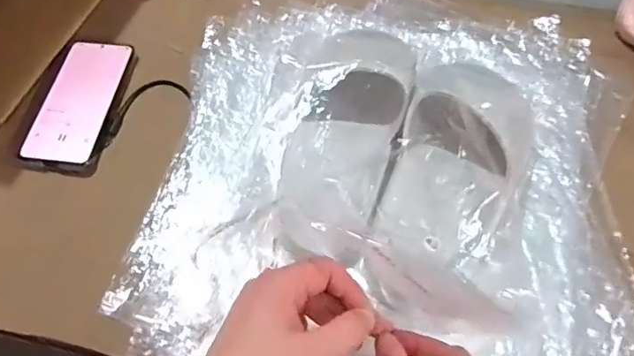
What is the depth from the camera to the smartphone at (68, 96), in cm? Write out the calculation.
Opposite edges: (101, 42), (52, 163)
Real size across the line of sight: about 14.0 cm
Size in the image = sqrt((101 - 52)^2 + (163 - 42)^2) = 131 px
Focal length: about 530 px
Distance = focal length * real size / size in the image = 530 * 14.0 / 131 = 56.6 cm
